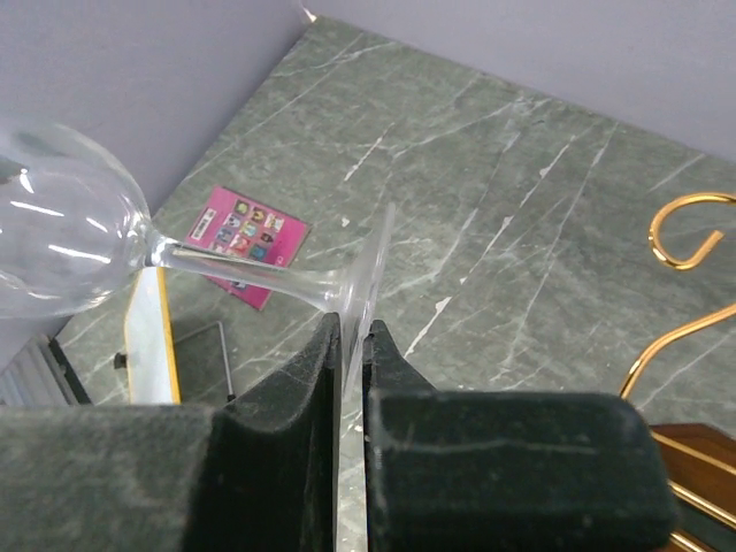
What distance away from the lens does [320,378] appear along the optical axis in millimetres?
91

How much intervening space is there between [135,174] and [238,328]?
13.52 inches

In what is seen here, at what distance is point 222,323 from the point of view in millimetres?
617

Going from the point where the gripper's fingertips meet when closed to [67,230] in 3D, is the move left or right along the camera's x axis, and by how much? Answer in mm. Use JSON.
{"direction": "left", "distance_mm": 115}

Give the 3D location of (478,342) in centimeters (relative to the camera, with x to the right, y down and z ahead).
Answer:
(10.8, 7.3, 47.8)

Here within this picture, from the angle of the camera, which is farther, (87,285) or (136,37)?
(136,37)

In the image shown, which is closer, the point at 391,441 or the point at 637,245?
the point at 391,441

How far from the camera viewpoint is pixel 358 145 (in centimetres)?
63.7

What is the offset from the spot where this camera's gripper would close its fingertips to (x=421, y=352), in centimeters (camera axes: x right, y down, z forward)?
(5.2, 7.1, 34.9)

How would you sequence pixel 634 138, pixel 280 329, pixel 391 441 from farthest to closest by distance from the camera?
pixel 280 329 > pixel 634 138 > pixel 391 441

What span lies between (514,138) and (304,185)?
292 mm

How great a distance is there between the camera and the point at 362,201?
1.969ft

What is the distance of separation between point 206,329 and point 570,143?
0.523m

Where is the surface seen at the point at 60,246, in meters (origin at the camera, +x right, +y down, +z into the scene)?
(-0.120, -0.010, 0.169)

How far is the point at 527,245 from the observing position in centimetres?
49.6

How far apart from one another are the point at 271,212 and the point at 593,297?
43.1 centimetres

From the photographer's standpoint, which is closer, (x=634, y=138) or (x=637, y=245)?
(x=637, y=245)

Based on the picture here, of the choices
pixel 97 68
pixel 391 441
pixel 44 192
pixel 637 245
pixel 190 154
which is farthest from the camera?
pixel 190 154

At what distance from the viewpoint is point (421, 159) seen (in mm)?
588

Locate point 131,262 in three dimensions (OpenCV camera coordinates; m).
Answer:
(-0.094, -0.004, 0.173)

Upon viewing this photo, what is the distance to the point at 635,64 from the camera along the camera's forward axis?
0.428 m

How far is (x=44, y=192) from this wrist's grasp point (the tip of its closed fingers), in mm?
134

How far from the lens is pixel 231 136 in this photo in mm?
749

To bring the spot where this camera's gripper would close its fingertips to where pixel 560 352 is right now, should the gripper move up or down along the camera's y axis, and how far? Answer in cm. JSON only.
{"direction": "down", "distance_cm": 6.2}

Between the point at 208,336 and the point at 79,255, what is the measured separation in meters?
0.472

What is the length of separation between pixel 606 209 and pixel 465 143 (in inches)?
7.46

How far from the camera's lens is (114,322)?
27.61 inches
